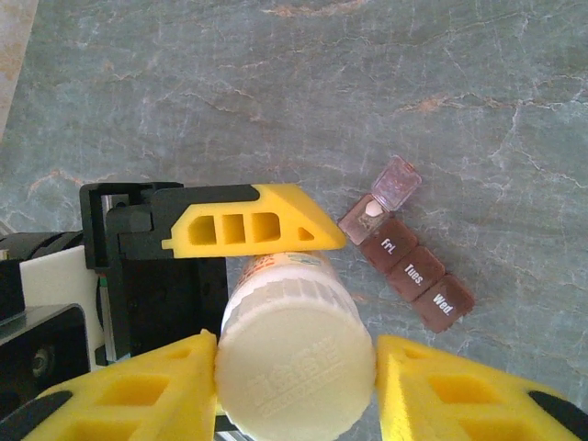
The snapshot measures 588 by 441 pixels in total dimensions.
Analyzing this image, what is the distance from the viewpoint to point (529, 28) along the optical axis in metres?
0.255

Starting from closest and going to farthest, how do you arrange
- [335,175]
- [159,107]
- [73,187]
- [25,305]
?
[25,305], [335,175], [159,107], [73,187]

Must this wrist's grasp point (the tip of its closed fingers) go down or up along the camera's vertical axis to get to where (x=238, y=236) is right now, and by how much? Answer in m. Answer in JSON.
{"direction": "up", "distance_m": 0.028}

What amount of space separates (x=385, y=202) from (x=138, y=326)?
0.193m

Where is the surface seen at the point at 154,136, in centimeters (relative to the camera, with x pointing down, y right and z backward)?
(-9.1, -16.1, -40.3)

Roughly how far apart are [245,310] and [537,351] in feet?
0.851

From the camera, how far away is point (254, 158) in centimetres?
35.0

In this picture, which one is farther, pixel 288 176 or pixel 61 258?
pixel 288 176

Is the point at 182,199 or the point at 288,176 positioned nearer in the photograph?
the point at 182,199

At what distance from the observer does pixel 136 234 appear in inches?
5.16

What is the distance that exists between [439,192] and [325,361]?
229 millimetres

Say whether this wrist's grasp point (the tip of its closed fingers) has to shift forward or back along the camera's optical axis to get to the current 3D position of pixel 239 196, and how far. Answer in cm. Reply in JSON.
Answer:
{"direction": "forward", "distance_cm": 3.5}

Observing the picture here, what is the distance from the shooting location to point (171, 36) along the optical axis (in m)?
0.391

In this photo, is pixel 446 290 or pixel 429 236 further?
pixel 429 236

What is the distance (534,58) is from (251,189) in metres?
0.247

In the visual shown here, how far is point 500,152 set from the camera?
263 millimetres

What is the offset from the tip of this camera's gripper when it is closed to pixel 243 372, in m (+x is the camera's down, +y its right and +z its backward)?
(0.001, -0.013, 0.009)

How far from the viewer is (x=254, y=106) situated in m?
0.349

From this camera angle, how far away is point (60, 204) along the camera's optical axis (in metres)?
0.473

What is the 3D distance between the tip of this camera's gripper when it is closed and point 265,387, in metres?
0.013

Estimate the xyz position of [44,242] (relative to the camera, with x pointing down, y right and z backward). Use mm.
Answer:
(12, -127, -179)

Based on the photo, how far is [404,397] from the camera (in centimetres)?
6.7

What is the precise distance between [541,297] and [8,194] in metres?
0.662

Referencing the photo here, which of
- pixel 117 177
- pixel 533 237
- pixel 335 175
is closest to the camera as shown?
pixel 533 237

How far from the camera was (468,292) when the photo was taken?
0.838 feet

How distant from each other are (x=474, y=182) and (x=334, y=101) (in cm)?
13.4

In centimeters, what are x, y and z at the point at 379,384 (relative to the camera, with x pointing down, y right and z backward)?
(4.0, 1.9, -8.4)
